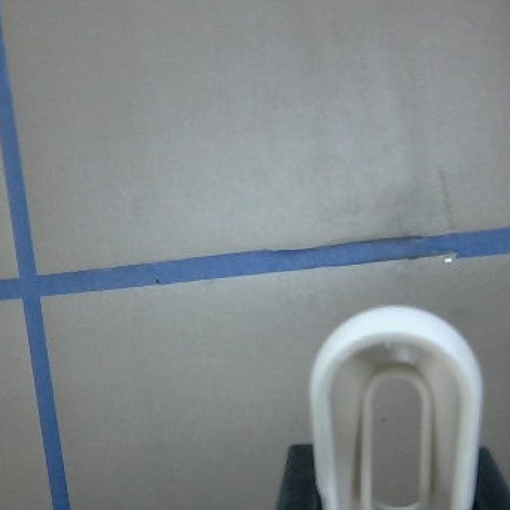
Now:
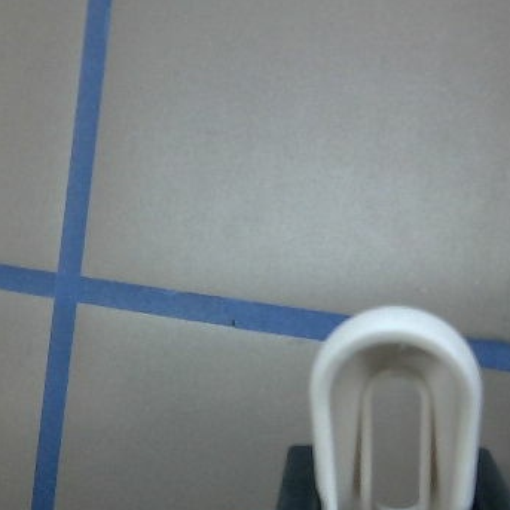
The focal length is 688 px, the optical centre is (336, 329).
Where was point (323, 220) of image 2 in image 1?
[203, 184]
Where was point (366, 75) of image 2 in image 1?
[207, 63]
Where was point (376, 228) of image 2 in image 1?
[243, 180]
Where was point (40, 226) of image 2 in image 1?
out of view
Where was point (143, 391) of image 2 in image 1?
[105, 352]
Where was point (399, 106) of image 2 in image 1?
[236, 81]
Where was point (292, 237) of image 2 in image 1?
[184, 203]
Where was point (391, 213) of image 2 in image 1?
[251, 165]
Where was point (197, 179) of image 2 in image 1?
[103, 177]
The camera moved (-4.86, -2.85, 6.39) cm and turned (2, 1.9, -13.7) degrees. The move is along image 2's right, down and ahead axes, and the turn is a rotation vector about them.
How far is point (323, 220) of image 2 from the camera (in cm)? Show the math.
In image 1: (203, 184)
Lens distortion: small
Corrected for the turn = (203, 184) rotated by (-2, -1.9, 13.7) degrees = (216, 178)
Parallax in x = 216 - 323 = -107 px
Pixels from centre = 216 - 336 = -120 px
Depth = (focal length * move right - pixels from centre * move ahead) / parallax = (688 * (-4.86) - (-120) * 6.39) / (-107) = (-3343.68 - (-766.8)) / (-107) = -2576.88 / (-107) = 24.1 cm
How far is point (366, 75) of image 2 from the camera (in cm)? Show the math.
In image 1: (207, 63)
Lens distortion: small
Corrected for the turn = (207, 63) rotated by (-2, -1.9, 13.7) degrees = (249, 63)
Parallax in x = 249 - 366 = -117 px
Pixels from centre = 249 - 336 = -87 px
Depth = (focal length * move right - pixels from centre * move ahead) / parallax = (688 * (-4.86) - (-87) * 6.39) / (-117) = (-3343.68 - (-555.93)) / (-117) = -2787.75 / (-117) = 23.8 cm
